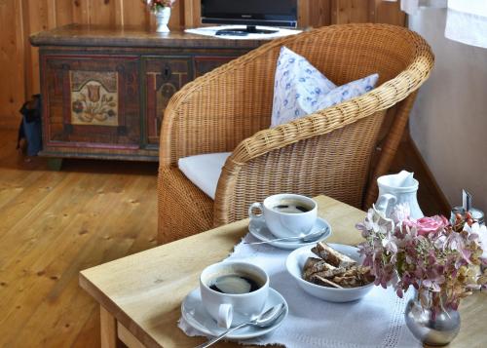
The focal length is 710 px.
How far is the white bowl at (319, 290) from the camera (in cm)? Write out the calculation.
Edges: (296, 283), (372, 283)
Real span ≈ 13.5 cm
Span in the image = 372 − 296 = 76 px
Distance = focal length × real span / span in the image = 710 × 13.5 / 76 = 126.1 cm
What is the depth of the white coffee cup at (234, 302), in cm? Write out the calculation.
Edges: (199, 287), (269, 287)
Real span ≈ 11.5 cm
Span in the image = 269 − 199 = 70 px
Distance = focal length × real span / span in the image = 710 × 11.5 / 70 = 116.6 cm
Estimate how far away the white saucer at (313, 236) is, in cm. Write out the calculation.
Edges: (249, 233), (331, 233)
Real span ≈ 17.9 cm
Span in the image = 331 − 249 = 82 px
Distance = focal length × real span / span in the image = 710 × 17.9 / 82 = 155.0 cm
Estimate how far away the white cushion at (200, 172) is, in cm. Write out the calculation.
Edges: (177, 161), (226, 160)
Real span ≈ 15.5 cm
Span in the image = √((226 − 177)² + (161 − 160)²) = 49 px
Distance = focal length × real span / span in the image = 710 × 15.5 / 49 = 224.6 cm
